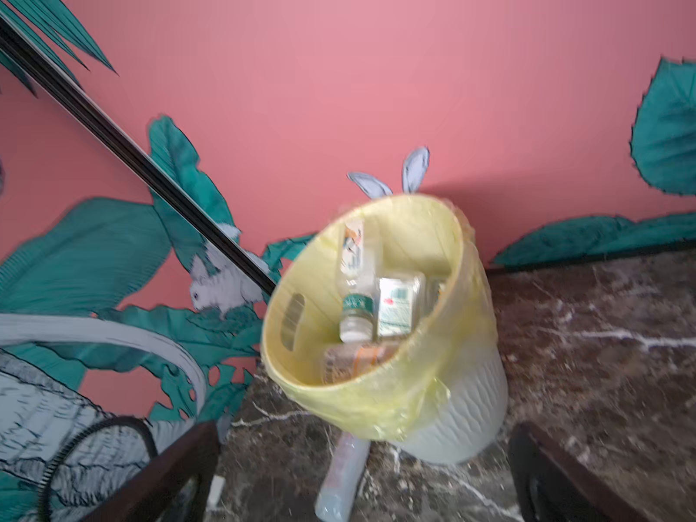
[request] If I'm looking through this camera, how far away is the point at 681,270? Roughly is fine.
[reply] approximately 41 centimetres
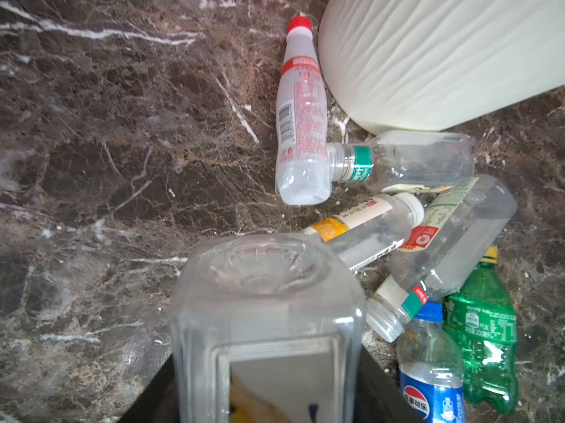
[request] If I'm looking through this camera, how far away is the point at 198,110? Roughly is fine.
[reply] approximately 26 centimetres
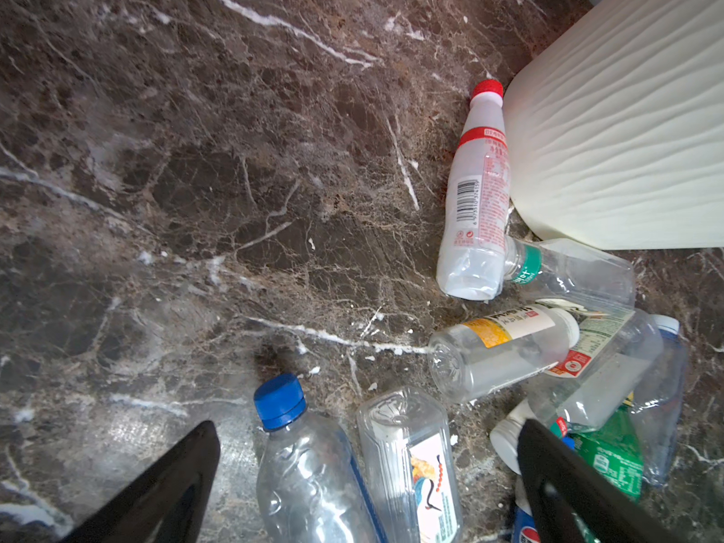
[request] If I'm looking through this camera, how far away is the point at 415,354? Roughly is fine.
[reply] approximately 28 centimetres
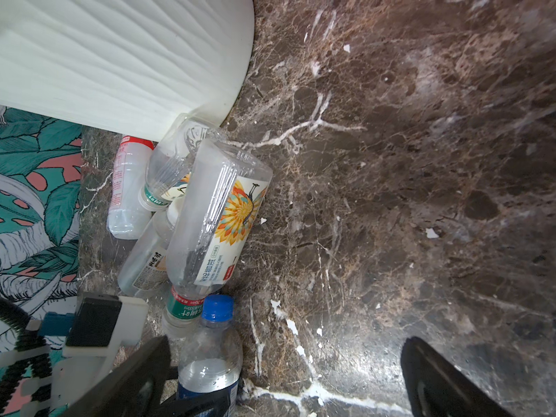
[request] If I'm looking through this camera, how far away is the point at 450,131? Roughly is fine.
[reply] approximately 16 centimetres
